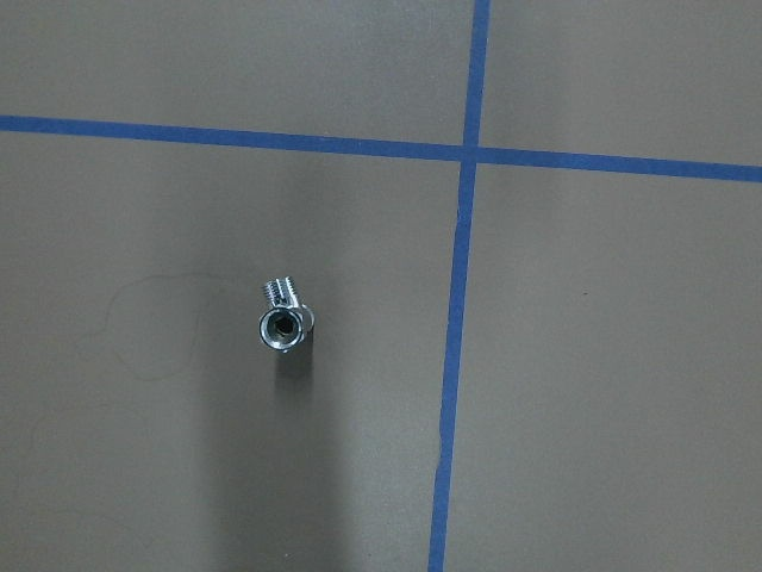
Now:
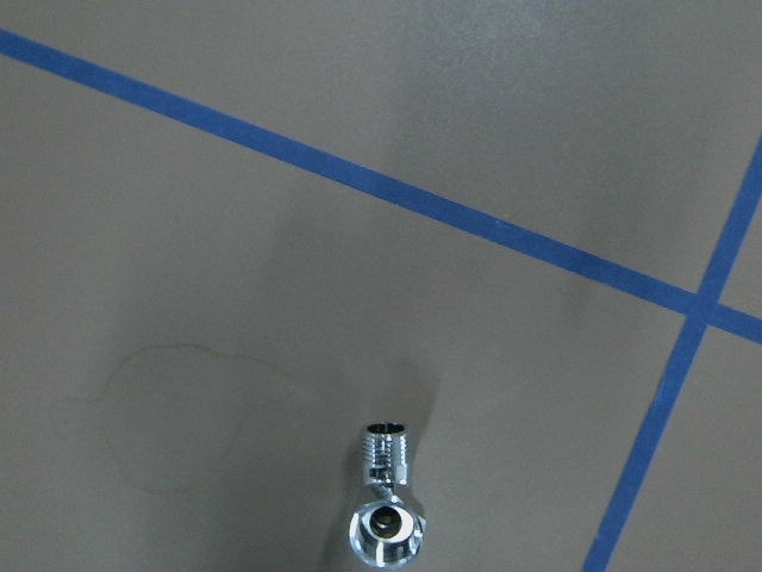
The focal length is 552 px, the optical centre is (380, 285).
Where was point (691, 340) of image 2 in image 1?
[468, 175]
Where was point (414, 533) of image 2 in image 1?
[300, 324]
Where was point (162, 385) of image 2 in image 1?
[140, 308]
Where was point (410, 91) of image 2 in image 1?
[240, 73]
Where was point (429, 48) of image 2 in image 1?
[244, 43]
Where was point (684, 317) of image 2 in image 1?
[459, 163]
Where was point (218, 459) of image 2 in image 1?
[190, 345]
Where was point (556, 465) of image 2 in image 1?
[408, 283]
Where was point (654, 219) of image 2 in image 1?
[419, 106]
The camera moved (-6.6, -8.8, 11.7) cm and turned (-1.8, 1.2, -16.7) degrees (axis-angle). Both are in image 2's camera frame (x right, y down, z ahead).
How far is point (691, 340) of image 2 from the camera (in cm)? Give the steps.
Same point in image 1: (468, 175)
Lens distortion: small
With the camera's turn undone = (468, 175) rotated by (1.8, -1.2, 16.7) degrees = (487, 186)
Parallax in x = 487 - 691 = -204 px
Pixels from centre = 487 - 380 = 107 px
Depth = (focal length × move right - pixels from centre × move ahead) / parallax = (552 × (-6.6) - 107 × 11.7) / (-204) = (-3643.2 - 1251.9) / (-204) = -4895.1 / (-204) = 24.0 cm
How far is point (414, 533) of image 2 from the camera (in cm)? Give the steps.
Same point in image 1: (300, 324)
Lens distortion: small
With the camera's turn undone = (300, 324) rotated by (1.8, -1.2, 16.7) degrees = (283, 281)
Parallax in y = 281 - 533 = -252 px
Pixels from centre = 281 - 285 = -4 px
Depth = (focal length × move down - pixels from centre × move ahead) / parallax = (552 × (-8.8) - (-4) × 11.7) / (-252) = (-4857.6 - (-46.8)) / (-252) = -4810.8 / (-252) = 19.1 cm
